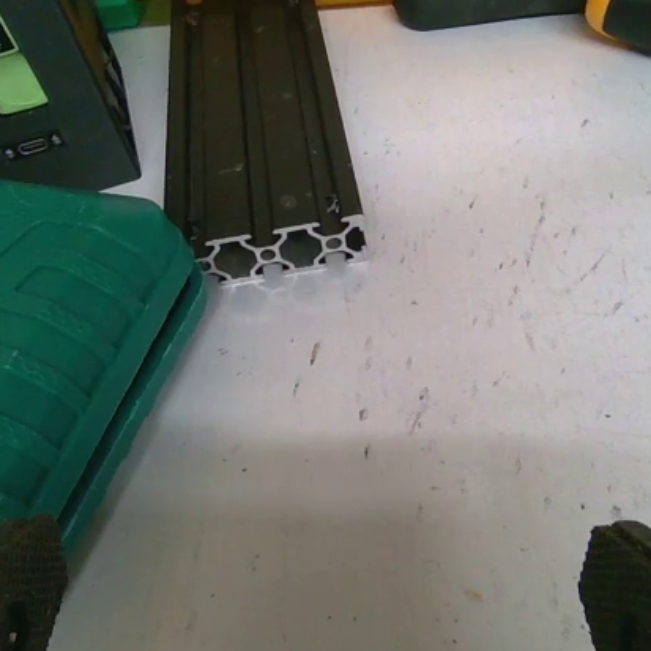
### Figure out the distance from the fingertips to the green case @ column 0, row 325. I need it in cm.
8.7 cm.

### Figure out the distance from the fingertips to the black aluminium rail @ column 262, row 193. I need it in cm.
12.2 cm.

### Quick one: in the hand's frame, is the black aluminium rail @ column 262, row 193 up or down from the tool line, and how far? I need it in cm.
Up 3.2 cm.

